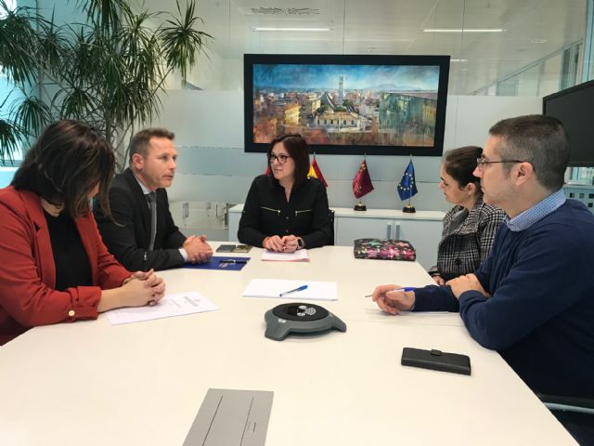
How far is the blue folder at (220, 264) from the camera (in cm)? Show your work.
Edges: (186, 262), (246, 264)
True span parallel to the image plane ≈ 29.3 cm
Span in pixels = √((246 - 186)² + (264 - 262)²) = 60 px
Focal length ≈ 440 px
Depth = focal length · true span / span in pixels = 440 · 29.3 / 60 = 214.9 cm
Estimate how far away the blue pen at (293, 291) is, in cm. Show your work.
Edges: (279, 296), (308, 286)
True span parallel to the image plane ≈ 12.2 cm
Span in pixels = √((308 - 279)² + (296 - 286)²) = 31 px
Depth = focal length · true span / span in pixels = 440 · 12.2 / 31 = 173.2 cm
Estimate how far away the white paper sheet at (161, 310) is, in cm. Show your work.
Edges: (105, 315), (209, 300)
True span parallel to the image plane ≈ 36.2 cm
Span in pixels = √((209 - 105)² + (315 - 300)²) = 105 px
Depth = focal length · true span / span in pixels = 440 · 36.2 / 105 = 151.7 cm
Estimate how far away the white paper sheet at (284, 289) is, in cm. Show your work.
Edges: (246, 287), (337, 291)
True span parallel to the image plane ≈ 36.7 cm
Span in pixels = √((337 - 246)² + (291 - 287)²) = 91 px
Depth = focal length · true span / span in pixels = 440 · 36.7 / 91 = 177.5 cm
